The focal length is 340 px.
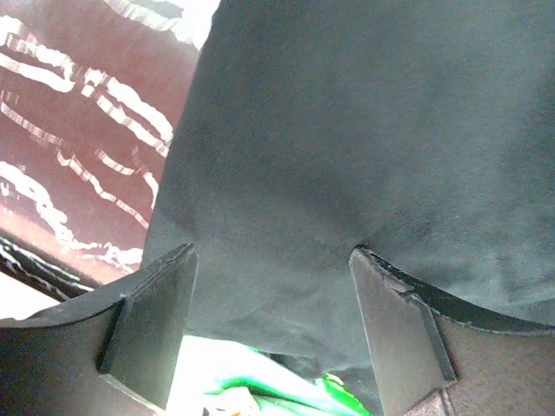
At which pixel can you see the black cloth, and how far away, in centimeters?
(348, 130), 11.0 centimeters

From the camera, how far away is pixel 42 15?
0.11 metres

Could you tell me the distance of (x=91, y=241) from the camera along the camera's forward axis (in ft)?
0.68

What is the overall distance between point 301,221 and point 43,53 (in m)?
0.11

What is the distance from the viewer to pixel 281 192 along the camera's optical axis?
0.13m

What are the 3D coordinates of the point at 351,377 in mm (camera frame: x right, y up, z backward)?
(53, -122, -246)

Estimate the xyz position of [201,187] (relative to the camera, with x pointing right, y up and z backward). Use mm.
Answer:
(-32, 10, -142)

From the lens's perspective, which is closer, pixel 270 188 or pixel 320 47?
pixel 320 47

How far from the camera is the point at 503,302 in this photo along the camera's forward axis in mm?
144

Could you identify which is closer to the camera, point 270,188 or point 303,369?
point 270,188

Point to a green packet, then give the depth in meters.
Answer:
[260, 381], 0.288 meters

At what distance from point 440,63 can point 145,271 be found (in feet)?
0.35

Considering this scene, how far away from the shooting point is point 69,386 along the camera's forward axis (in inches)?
2.47

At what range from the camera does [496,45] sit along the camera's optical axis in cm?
8.4

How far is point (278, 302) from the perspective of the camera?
0.18 metres

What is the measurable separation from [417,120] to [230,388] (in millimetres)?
311

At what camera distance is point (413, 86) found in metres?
0.10

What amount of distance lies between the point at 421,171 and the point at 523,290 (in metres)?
0.07
